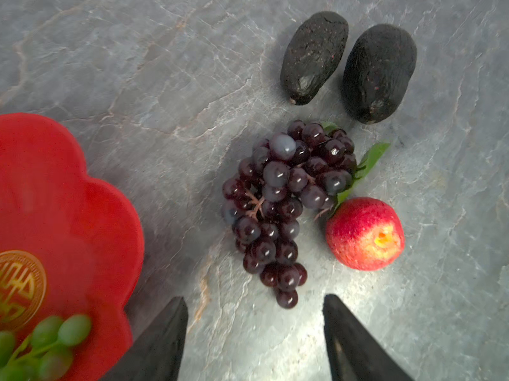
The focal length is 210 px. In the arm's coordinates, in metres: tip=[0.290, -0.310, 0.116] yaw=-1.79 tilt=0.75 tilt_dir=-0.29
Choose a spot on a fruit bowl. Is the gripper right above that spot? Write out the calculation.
Fruit bowl: pixel (44, 241)
Going straight down, the gripper lands at: (239, 283)
Gap right in the picture ≈ -0.167 m
Gap up in the picture ≈ 0.032 m
Picture right, in the arm's axes = (cos(yaw), sin(yaw)) = (cos(-1.79), sin(-1.79)) = (-0.217, -0.976)
Picture up, in the arm's axes = (-sin(yaw), cos(yaw)) = (0.976, -0.217)
Move = gap right · picture right + gap up · picture up = -0.167 · (-0.217, -0.976) + 0.032 · (0.976, -0.217) = (0.067, 0.156) m
Target = tip + move = (0.290, -0.310) + (0.067, 0.156) = (0.357, -0.154) m
Length of the move = √(0.067² + 0.156²) = 0.170 m
Lined up (within 0.02 m)? 0.170 ≥ 0.02, so no
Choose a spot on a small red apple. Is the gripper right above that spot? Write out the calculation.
Small red apple: pixel (366, 241)
Going straight down, the gripper lands at: (239, 283)
Gap right in the picture ≈ 0.093 m
Gap up in the picture ≈ 0.031 m
Picture right, in the arm's axes = (cos(yaw), sin(yaw)) = (cos(-1.79), sin(-1.79)) = (-0.217, -0.976)
Picture up, in the arm's axes = (-sin(yaw), cos(yaw)) = (0.976, -0.217)
Move = gap right · picture right + gap up · picture up = 0.093 · (-0.217, -0.976) + 0.031 · (0.976, -0.217) = (0.010, -0.097) m
Target = tip + move = (0.290, -0.310) + (0.010, -0.097) = (0.300, -0.407) m
Length of the move = √(0.010² + (-0.097)²) = 0.098 m
Lined up (within 0.02 m)? 0.098 ≥ 0.02, so no
